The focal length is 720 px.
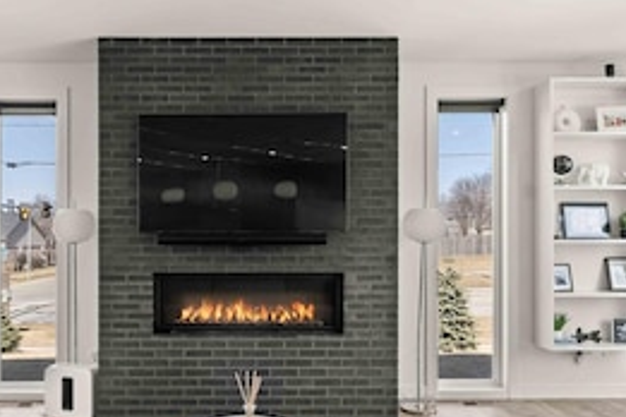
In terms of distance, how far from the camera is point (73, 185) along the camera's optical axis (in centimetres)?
514

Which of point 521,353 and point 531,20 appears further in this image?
point 521,353

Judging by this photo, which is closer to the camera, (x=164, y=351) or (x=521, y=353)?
(x=164, y=351)

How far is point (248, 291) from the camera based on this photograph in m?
4.80

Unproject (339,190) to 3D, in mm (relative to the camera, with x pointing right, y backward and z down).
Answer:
(152, -4716, -104)

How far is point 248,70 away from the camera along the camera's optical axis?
473 centimetres

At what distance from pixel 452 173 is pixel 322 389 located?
1.99 m

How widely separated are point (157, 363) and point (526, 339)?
9.07 feet

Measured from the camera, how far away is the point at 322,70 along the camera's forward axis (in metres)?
4.79

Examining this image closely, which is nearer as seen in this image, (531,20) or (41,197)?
(531,20)

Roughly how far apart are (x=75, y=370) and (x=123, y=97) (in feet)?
5.92

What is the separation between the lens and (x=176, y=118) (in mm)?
4635

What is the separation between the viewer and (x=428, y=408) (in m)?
5.00

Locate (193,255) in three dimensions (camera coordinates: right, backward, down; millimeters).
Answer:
(-803, -4700, 316)

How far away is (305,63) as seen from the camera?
4779 mm

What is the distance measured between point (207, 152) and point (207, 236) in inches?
21.3

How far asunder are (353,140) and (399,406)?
6.01 feet

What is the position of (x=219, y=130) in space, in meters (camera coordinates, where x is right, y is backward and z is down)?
(-0.62, -4.67, -0.49)

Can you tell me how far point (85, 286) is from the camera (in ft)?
16.8

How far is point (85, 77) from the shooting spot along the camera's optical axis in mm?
5230

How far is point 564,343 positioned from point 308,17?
9.83 feet
